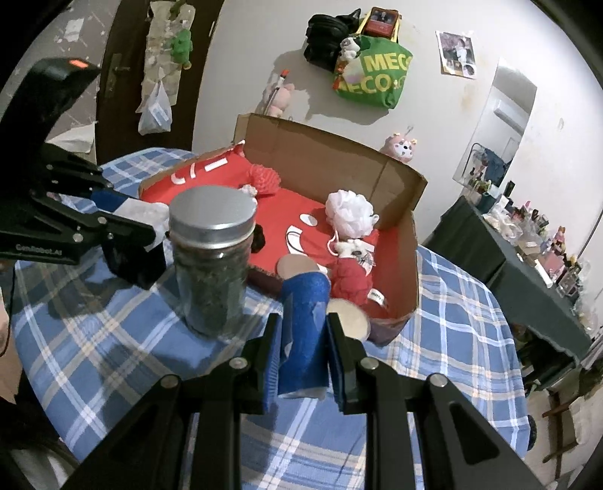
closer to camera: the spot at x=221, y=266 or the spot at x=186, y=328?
The spot at x=221, y=266
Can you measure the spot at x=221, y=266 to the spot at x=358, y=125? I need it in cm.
124.0 cm
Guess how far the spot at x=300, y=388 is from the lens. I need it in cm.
9.0 cm
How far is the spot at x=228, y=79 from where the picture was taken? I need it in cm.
110.7 cm
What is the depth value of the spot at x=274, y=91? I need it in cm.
100.6 cm
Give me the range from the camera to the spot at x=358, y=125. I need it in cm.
106.9 cm
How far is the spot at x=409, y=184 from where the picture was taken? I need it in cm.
35.7 cm
